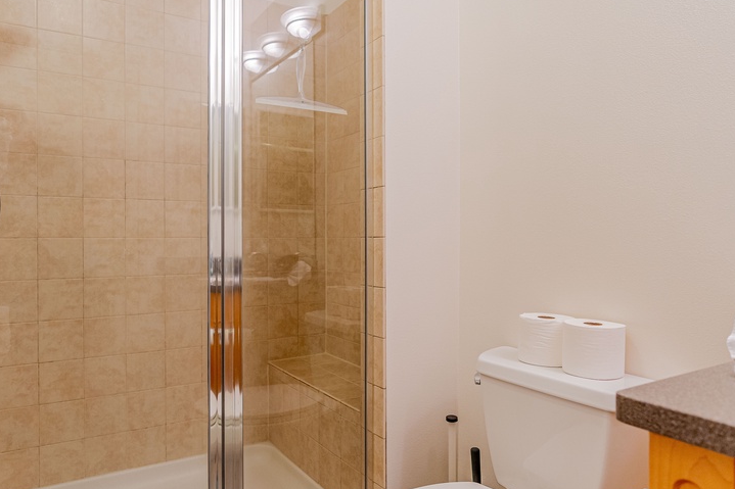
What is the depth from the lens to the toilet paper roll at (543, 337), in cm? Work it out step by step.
Edges: (543, 313), (543, 367)
True span parallel to the image plane ~ 13.8 cm
Span in pixels = 367 - 313 = 54 px
Focal length ~ 520 px
Depth = focal length * true span / span in pixels = 520 * 13.8 / 54 = 132.9 cm
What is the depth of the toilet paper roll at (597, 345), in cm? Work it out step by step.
Edges: (562, 349), (625, 349)
True span parallel to the image plane ~ 14.7 cm
Span in pixels = 625 - 562 = 63 px
Depth = focal length * true span / span in pixels = 520 * 14.7 / 63 = 121.3 cm
